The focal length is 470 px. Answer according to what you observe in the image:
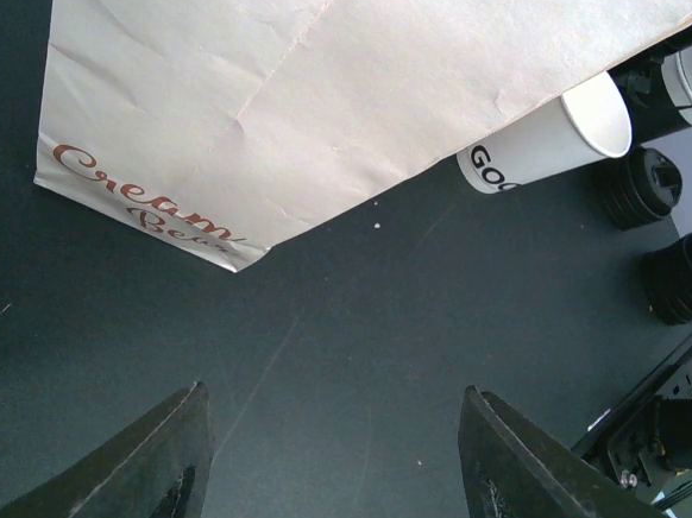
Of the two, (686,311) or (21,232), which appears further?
(686,311)

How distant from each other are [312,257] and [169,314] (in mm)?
96

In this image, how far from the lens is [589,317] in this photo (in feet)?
1.506

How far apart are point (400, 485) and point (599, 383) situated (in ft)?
0.830

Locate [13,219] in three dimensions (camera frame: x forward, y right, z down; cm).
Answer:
(21.3, -15.6, -1.9)

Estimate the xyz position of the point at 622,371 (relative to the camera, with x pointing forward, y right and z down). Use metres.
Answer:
(0.468, 0.275, 0.112)

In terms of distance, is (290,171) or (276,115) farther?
(290,171)

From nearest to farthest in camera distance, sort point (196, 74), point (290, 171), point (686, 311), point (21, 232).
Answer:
point (196, 74) < point (290, 171) < point (21, 232) < point (686, 311)

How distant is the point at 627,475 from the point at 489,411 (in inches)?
16.78

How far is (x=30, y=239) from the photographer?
0.215 meters

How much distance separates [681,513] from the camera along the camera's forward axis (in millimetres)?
453

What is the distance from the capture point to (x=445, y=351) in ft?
1.125

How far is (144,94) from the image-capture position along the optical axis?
140 millimetres

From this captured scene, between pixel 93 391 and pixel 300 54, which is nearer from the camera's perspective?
pixel 300 54

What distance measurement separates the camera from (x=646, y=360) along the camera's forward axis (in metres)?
0.497

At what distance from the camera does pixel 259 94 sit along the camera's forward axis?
0.433ft

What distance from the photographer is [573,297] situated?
0.452m

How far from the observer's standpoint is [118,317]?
0.748ft

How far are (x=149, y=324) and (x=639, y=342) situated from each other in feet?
1.614

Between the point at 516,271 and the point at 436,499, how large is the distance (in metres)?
0.203

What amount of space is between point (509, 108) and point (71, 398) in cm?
21.5

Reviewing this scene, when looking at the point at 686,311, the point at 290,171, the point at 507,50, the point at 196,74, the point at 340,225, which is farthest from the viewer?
the point at 686,311

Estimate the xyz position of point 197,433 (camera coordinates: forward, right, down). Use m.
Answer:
(0.086, -0.028, 0.032)
